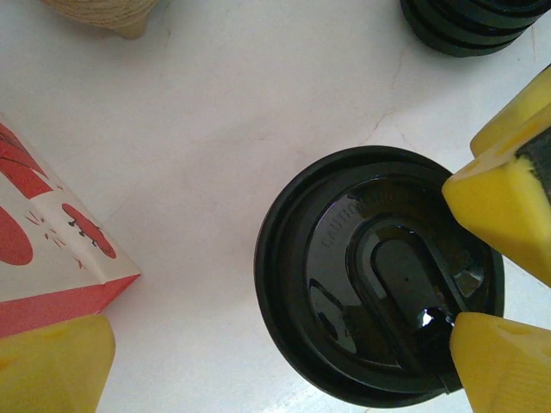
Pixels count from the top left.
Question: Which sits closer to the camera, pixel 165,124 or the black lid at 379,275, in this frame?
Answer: The black lid at 379,275

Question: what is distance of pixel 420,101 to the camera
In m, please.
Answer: 0.24 m

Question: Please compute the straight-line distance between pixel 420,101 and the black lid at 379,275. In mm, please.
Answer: 175 mm

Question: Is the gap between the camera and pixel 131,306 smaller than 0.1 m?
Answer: No

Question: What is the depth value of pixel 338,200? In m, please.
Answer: 0.11 m

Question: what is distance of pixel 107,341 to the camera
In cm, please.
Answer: 9 cm

